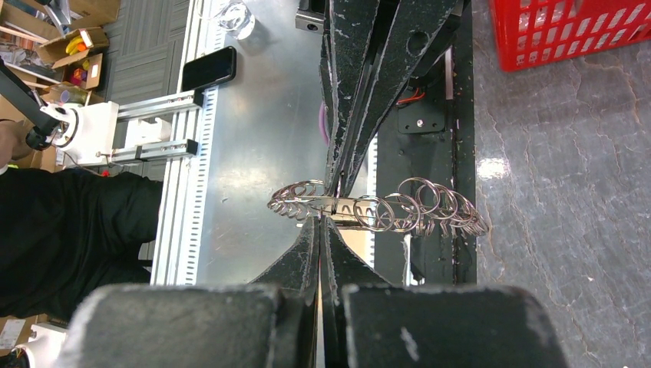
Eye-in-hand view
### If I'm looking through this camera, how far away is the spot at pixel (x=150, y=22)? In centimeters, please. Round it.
224 cm

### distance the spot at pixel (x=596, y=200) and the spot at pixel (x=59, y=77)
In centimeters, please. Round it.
316 cm

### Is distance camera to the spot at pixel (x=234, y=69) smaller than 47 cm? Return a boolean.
false

